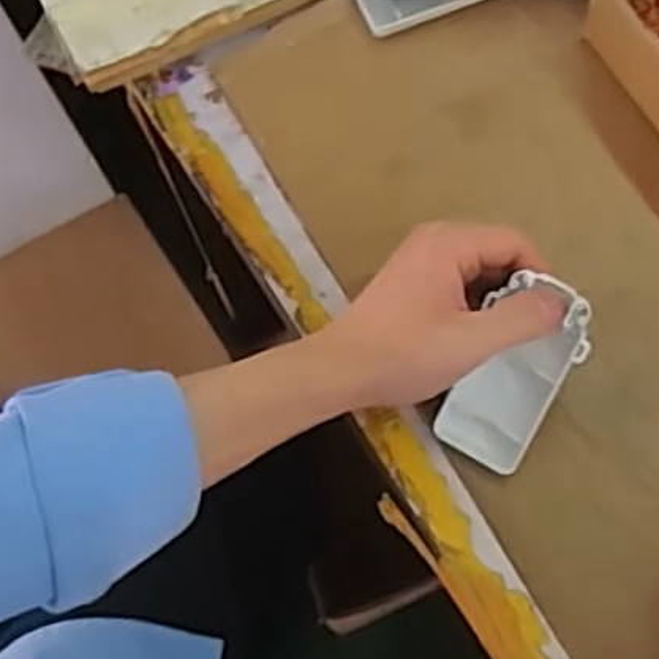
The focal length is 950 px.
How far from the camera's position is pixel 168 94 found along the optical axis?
572mm

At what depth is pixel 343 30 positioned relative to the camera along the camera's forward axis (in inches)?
22.32

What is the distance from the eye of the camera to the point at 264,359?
18.05 inches

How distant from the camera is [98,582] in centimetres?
43.9

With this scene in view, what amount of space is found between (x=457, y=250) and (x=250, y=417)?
0.124 metres

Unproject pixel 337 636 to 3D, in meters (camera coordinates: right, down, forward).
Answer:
(0.012, 0.350, 1.118)

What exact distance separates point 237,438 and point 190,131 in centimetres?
20.7

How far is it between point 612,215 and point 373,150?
0.452ft

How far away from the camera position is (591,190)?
51.2 centimetres

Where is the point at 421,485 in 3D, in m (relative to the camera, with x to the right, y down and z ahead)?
(0.047, 0.077, 0.479)

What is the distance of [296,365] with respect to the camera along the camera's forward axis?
452 mm

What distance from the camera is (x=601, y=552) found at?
1.476 feet

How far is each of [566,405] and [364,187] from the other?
0.164m

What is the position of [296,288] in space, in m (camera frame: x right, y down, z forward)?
(-0.017, -0.023, 0.519)

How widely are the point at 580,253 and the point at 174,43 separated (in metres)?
0.265

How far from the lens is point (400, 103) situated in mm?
543

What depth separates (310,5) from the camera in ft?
1.880
